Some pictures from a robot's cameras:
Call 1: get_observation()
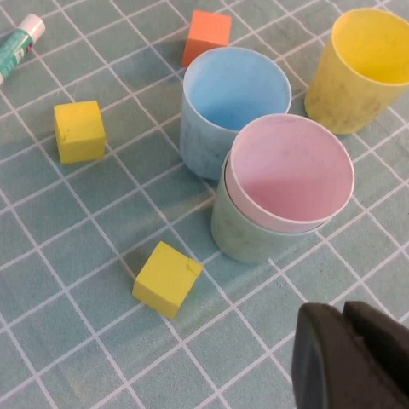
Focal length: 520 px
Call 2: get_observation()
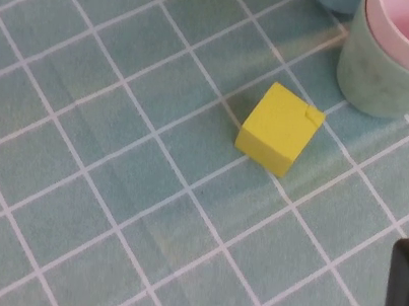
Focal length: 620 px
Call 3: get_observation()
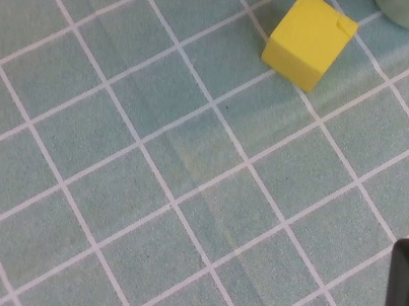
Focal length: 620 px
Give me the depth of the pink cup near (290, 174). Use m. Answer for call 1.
0.369
